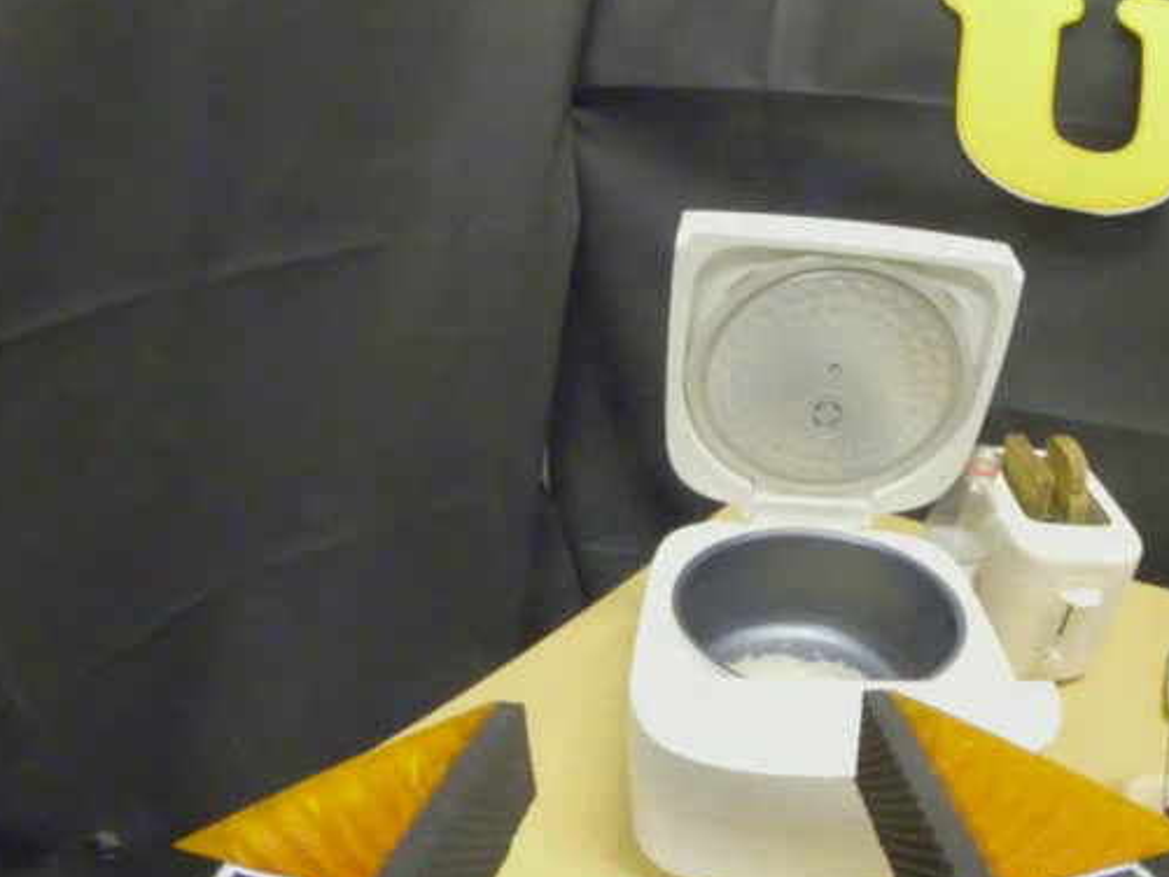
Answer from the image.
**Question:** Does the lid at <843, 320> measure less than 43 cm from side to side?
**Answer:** yes

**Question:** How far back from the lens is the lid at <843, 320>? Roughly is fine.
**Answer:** ~54 cm

